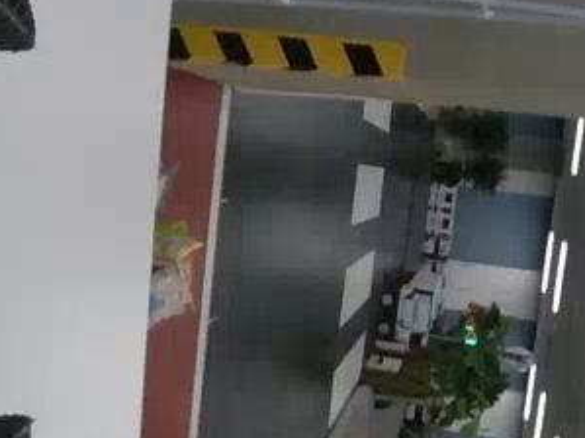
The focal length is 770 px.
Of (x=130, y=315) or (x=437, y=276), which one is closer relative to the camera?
(x=130, y=315)

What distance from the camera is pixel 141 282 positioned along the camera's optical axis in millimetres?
567

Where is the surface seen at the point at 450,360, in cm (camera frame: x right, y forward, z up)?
(193.6, 925.4, -173.3)

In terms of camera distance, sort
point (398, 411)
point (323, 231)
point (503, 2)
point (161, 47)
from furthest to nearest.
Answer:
point (398, 411) → point (323, 231) → point (503, 2) → point (161, 47)

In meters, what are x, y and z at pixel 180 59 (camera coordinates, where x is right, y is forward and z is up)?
(-0.326, 2.299, 0.470)

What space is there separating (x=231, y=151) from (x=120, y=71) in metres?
2.93

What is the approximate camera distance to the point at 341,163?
19.495 ft

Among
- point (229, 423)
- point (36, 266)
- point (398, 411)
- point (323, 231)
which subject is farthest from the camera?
point (398, 411)

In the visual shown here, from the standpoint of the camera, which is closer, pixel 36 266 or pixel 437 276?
pixel 36 266

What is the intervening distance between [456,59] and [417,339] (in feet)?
26.36

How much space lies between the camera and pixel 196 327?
320.2cm

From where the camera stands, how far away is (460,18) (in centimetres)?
205.0

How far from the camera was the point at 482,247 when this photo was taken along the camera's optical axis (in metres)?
10.21

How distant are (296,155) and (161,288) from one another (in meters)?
2.52

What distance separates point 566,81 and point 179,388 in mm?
1899

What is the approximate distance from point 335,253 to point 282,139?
2034mm

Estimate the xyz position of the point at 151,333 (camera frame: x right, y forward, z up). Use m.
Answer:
(-0.493, 2.735, -0.405)

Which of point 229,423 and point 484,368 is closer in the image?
point 229,423

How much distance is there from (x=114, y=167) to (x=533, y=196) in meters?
10.11

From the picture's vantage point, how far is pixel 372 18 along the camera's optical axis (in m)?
2.11

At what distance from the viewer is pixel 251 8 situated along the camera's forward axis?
2191 millimetres

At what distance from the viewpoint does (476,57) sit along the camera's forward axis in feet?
6.74

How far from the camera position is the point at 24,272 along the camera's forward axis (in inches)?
16.61
